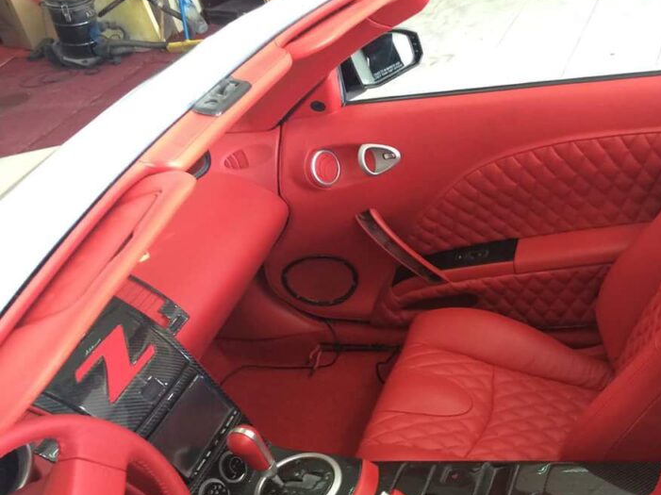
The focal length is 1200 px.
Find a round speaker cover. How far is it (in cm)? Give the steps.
Position in the image: (321, 279)
Edge pixels: (282, 278), (357, 281)
Size in the image = sqrt((357 - 282)^2 + (281 - 278)^2) = 75 px
True size ≈ 16.7 cm
Depth = focal length * true size / size in the image = 1200 * 16.7 / 75 = 267.2 cm
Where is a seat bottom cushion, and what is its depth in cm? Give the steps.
Position in the image: (480, 391)
Edge pixels: (375, 406), (609, 373)
Size in the image = sqrt((609 - 375)^2 + (406 - 373)^2) = 236 px
True size ≈ 46.5 cm
Depth = focal length * true size / size in the image = 1200 * 46.5 / 236 = 236.4 cm
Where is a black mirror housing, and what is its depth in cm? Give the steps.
Position in the image: (380, 61)
Edge pixels: (343, 84), (418, 38)
Size in the image = sqrt((418 - 343)^2 + (84 - 38)^2) = 88 px
True size ≈ 18.7 cm
Depth = focal length * true size / size in the image = 1200 * 18.7 / 88 = 255.0 cm
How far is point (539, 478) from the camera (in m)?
2.10
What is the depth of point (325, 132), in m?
2.49
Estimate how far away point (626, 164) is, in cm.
239.0
